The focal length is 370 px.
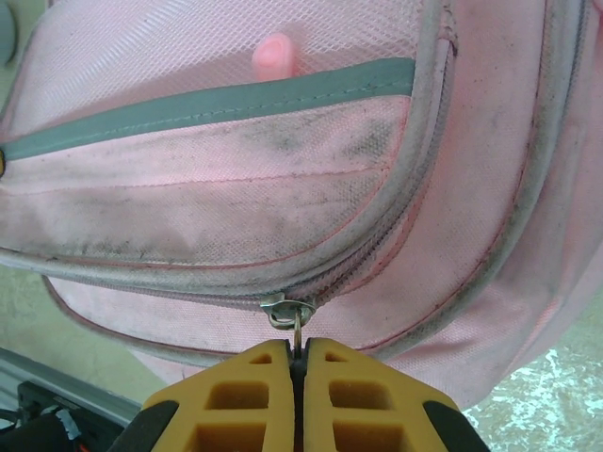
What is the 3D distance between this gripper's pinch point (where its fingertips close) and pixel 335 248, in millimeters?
31

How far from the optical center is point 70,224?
6.13 inches

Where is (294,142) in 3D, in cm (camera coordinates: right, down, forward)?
(-0.3, -2.6, 11.5)

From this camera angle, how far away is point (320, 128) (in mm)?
111

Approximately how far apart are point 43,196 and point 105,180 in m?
0.041

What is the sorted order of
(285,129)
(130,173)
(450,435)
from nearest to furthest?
(450,435) → (285,129) → (130,173)

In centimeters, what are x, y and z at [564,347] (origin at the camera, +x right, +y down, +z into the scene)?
(13.6, 6.4, 18.9)

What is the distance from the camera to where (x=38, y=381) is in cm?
45.4

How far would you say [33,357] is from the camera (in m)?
0.462

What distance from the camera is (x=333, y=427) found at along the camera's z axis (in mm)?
57

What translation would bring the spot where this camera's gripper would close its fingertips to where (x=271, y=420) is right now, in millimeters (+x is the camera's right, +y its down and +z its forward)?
(-6, -4, -35)

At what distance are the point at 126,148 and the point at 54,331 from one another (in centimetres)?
39.3

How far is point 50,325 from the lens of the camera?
1.419 feet

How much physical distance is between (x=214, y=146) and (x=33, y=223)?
0.104m

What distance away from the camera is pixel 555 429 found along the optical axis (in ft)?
0.641

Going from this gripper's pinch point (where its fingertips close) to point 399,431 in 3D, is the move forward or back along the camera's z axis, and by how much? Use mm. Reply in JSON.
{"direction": "back", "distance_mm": 35}

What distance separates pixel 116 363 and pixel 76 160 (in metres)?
0.290

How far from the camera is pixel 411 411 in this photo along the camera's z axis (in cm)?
6.0

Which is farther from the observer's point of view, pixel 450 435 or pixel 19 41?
pixel 19 41

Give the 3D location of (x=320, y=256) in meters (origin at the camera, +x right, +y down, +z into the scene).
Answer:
(0.005, 0.009, 0.102)

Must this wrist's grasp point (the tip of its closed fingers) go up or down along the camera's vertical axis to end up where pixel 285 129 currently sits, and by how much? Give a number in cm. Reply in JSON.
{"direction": "up", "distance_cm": 6.6}

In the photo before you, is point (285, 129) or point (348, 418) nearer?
point (348, 418)

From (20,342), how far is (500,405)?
1.815 feet

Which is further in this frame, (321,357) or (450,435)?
(321,357)

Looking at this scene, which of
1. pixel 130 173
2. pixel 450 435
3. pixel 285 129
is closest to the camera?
pixel 450 435

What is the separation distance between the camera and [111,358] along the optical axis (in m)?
0.380
